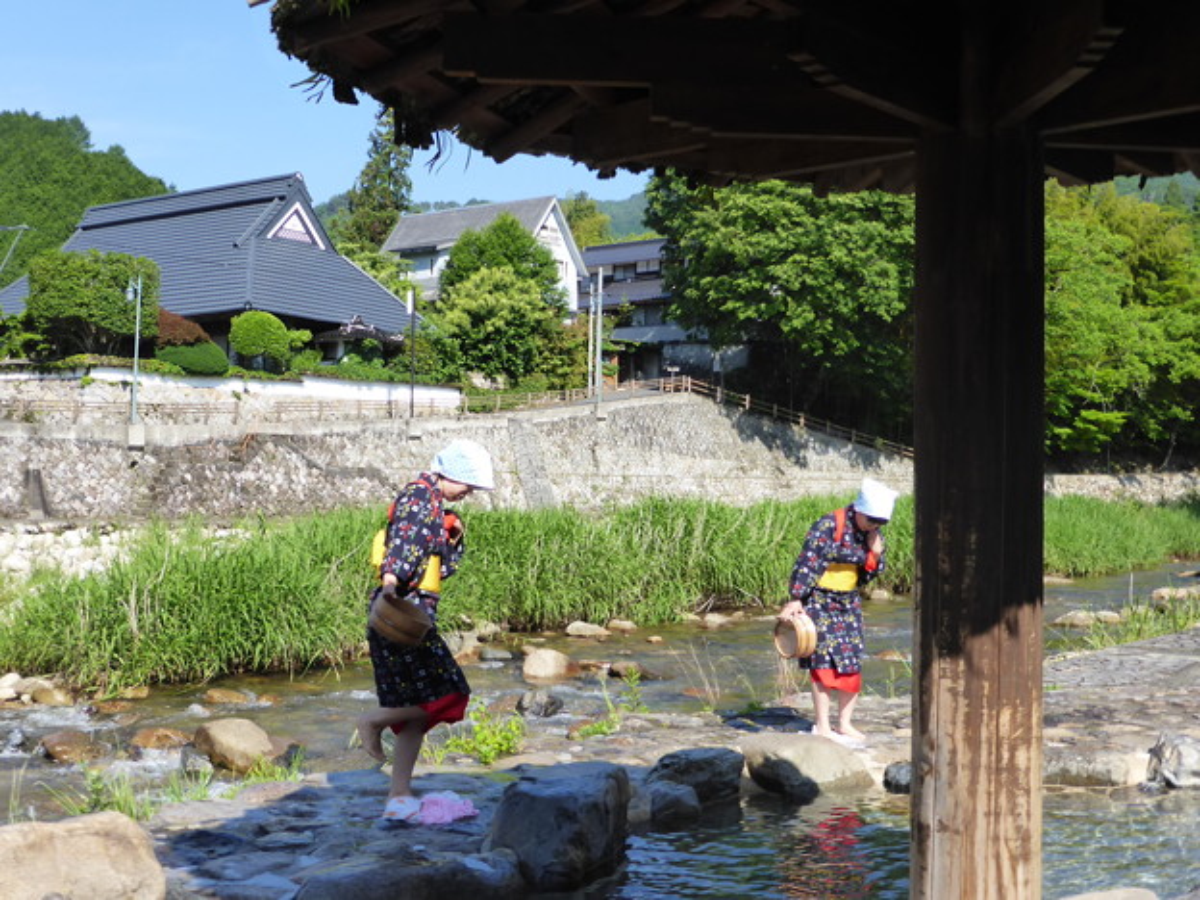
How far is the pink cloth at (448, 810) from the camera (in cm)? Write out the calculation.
Endpoints: (415, 813), (477, 813)
Physical size ≈ 27.5 cm
Size in pixels = 477 - 415 = 62 px
Focal length ≈ 1300 px
Distance = focal length · physical size / size in pixels = 1300 · 27.5 / 62 = 576.6 cm
